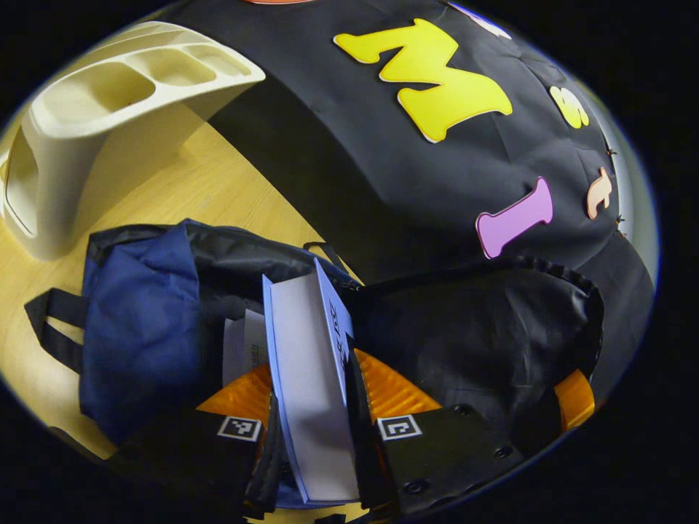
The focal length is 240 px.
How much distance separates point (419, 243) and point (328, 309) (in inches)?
17.49

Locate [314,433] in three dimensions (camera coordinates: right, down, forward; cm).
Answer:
(-1.4, 9.8, 8.4)

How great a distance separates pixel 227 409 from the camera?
2.77 inches

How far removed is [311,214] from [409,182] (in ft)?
0.735

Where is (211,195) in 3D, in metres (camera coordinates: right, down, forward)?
(-0.196, -0.112, 0.277)

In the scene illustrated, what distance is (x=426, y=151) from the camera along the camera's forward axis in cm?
39.4

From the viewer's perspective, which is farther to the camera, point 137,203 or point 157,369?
point 137,203

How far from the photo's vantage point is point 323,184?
43.2 cm

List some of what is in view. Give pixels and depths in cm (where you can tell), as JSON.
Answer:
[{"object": "book", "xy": [308, 378], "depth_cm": 10.2}, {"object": "cream bookshelf", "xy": [93, 124]}, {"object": "wooden table", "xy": [195, 189], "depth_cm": 25.3}]

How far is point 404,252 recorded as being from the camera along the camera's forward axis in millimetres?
552

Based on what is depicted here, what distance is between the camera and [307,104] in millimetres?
320

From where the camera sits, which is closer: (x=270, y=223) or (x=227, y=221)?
(x=227, y=221)

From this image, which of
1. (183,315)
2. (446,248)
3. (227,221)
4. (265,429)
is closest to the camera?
(265,429)

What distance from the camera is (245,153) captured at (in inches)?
14.92

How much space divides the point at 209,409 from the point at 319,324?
7.6cm

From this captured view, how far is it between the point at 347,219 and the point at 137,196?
0.403 metres

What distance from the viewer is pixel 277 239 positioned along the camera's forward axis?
37.6 centimetres

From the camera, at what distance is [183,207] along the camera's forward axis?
8.86 inches
